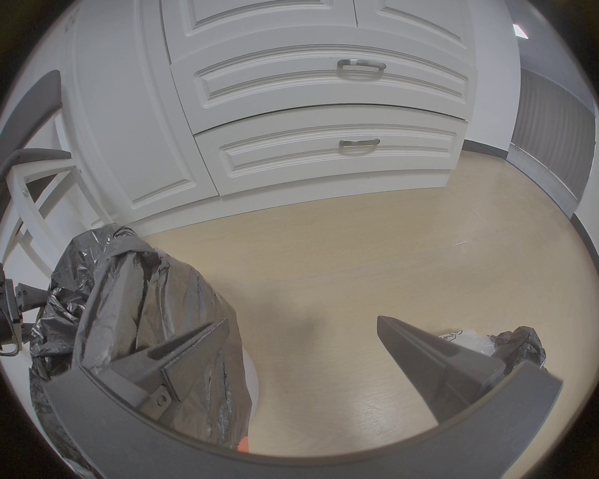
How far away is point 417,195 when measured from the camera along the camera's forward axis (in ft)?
1.504

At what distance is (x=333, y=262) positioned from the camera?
1.095 feet

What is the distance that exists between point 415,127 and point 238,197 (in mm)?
540

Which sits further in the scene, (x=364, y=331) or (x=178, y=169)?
(x=178, y=169)

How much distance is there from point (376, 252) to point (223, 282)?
13.48 inches

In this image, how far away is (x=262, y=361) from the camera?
0.218 meters

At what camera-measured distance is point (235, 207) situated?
1.580ft

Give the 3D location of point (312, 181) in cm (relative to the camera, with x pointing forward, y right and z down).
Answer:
(44.3, 3.7, -16.5)

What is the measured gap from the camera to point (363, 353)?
0.682ft

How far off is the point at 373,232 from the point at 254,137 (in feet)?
1.197

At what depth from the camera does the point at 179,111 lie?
0.825 feet

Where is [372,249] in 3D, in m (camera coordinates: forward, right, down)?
(0.342, 0.163, 0.020)

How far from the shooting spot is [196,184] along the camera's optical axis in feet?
1.304

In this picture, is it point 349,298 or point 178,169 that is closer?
point 349,298

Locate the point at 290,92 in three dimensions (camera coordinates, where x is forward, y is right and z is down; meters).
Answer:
(0.266, -0.019, -0.309)

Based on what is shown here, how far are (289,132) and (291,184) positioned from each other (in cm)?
14.4

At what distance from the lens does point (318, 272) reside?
322 millimetres

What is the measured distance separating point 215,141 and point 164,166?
17.2cm

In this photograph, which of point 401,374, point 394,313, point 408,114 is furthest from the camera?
point 408,114

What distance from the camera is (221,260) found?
377 mm

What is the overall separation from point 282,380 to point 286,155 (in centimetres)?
46.1

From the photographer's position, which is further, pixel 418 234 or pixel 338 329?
pixel 418 234

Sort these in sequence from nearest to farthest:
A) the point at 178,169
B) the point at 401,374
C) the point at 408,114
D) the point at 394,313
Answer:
1. the point at 401,374
2. the point at 394,313
3. the point at 408,114
4. the point at 178,169
